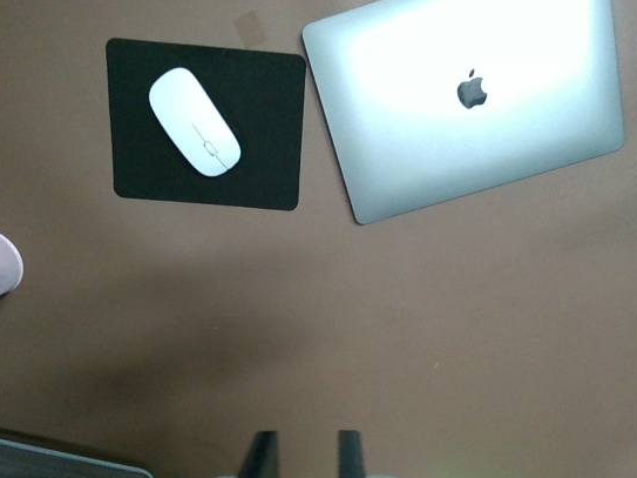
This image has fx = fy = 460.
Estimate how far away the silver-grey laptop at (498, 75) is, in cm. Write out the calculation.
Real span ≈ 30.3 cm
Endpoints: (329, 125), (615, 41)
Apparent span = √((615 − 329)² + (125 − 41)²) = 298 px
Depth = focal length × real span ÷ apparent span = 460 × 30.3 ÷ 298 = 46.8 cm
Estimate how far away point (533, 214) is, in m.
0.515
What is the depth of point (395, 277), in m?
0.539
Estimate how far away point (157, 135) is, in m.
0.488
